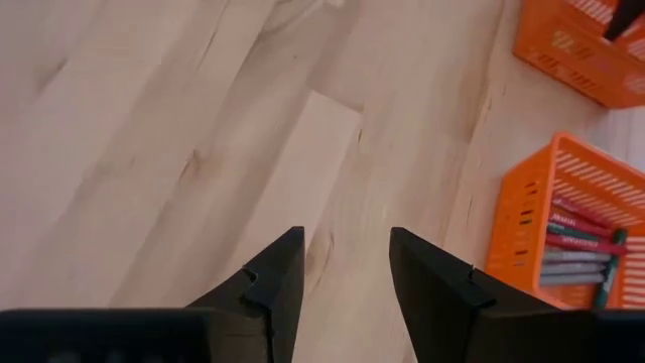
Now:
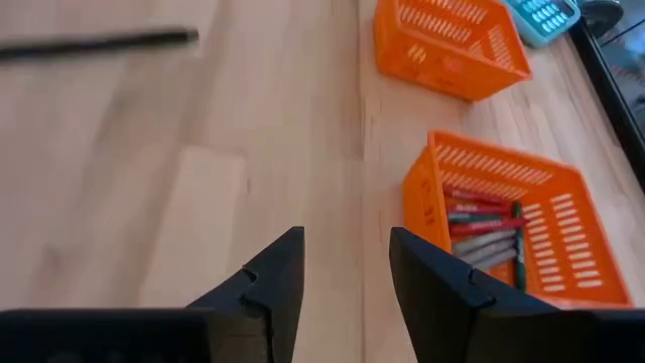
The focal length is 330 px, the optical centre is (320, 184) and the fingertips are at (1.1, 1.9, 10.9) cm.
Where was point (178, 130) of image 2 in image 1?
[309, 73]
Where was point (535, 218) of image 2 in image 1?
[639, 251]
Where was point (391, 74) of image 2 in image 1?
[526, 60]
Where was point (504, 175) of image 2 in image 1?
[621, 199]
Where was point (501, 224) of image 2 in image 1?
[596, 246]
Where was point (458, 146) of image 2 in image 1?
[580, 156]
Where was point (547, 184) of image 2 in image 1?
out of view
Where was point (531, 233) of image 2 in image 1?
[629, 265]
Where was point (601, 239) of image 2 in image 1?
out of view
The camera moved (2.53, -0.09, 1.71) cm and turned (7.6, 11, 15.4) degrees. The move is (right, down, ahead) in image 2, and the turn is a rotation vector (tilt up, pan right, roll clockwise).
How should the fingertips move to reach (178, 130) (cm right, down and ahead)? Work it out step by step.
In image 1: (309, 73)
Lens distortion: small
With the camera's turn undone = (309, 73) rotated by (-7.6, -11, -15.4) degrees = (223, 132)
Disparity in x = 223 - 178 = 45 px
Pixels from centre = 223 - 320 = -97 px
Depth = (focal length * move right - pixels from centre * move ahead) / disparity = (330 * 2.53 - (-97) * 1.71) / 45 = (834.9 - (-165.87)) / 45 = 1000.77 / 45 = 22.2 cm
Right of the camera = (x - centre x) * depth / focal length = (178 - 320) * 22.2 / 330 = -9.6 cm
Down from the camera = (y - centre y) * depth / focal length = (130 - 184) * 22.2 / 330 = -3.6 cm
From the fingertips = (right, down, depth) - fingertips = (-9.6, -3.6, 22.2) - (1.1, 1.9, 10.9) = (-10.7, -5.5, 11.3) cm
Is that point where the fingertips would close? no
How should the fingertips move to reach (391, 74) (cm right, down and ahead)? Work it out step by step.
In image 1: (526, 60)
Lens distortion: small
With the camera's turn undone = (526, 60) rotated by (-7.6, -11, -15.4) degrees = (412, 80)
Disparity in x = 412 - 391 = 21 px
Pixels from centre = 412 - 320 = 92 px
Depth = (focal length * move right - pixels from centre * move ahead) / disparity = (330 * 2.53 - 92 * 1.71) / 21 = (834.9 - 157.32) / 21 = 677.58 / 21 = 32.3 cm
Right of the camera = (x - centre x) * depth / focal length = (391 - 320) * 32.3 / 330 = 6.9 cm
Down from the camera = (y - centre y) * depth / focal length = (74 - 184) * 32.3 / 330 = -10.8 cm
From the fingertips = (right, down, depth) - fingertips = (6.9, -10.8, 32.3) - (1.1, 1.9, 10.9) = (5.8, -12.7, 21.4) cm
Is that point where the fingertips would close? no
